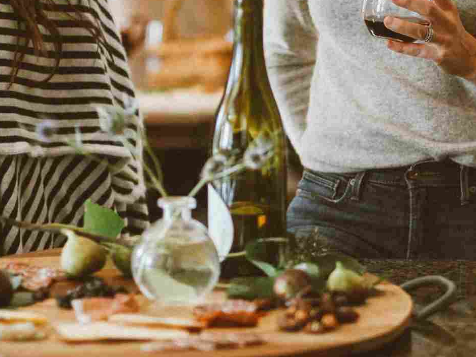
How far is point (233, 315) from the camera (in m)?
1.012
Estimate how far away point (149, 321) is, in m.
0.972
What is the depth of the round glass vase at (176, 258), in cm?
103.7
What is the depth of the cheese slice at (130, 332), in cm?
93.6
